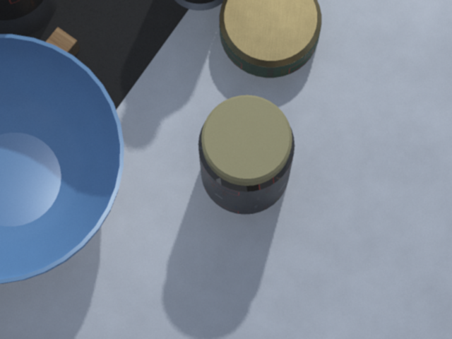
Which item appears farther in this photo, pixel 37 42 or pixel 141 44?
pixel 141 44

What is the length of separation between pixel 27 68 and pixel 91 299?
194 millimetres

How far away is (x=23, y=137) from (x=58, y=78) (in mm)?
63

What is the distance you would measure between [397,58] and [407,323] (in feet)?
0.737

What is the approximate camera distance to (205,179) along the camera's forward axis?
2.904 ft

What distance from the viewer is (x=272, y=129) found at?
2.748 feet

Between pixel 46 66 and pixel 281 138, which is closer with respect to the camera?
pixel 281 138

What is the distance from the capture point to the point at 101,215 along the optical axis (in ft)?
2.876

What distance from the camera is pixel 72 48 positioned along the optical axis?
3.107 feet

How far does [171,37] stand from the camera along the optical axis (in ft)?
3.178

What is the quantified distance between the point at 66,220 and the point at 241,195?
0.500 ft

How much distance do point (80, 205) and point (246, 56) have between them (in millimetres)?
182

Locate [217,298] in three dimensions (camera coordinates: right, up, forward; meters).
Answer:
(-0.007, -0.104, 0.912)

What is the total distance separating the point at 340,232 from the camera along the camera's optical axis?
3.035 feet

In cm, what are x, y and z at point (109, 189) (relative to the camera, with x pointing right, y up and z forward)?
(-9.1, -1.6, 88.8)

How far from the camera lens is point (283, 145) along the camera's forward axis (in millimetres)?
835

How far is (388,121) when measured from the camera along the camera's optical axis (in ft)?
3.113

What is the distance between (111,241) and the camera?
0.924 metres

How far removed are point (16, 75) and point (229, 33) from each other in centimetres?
17.8

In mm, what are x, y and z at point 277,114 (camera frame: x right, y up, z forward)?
(38, 41, 841)
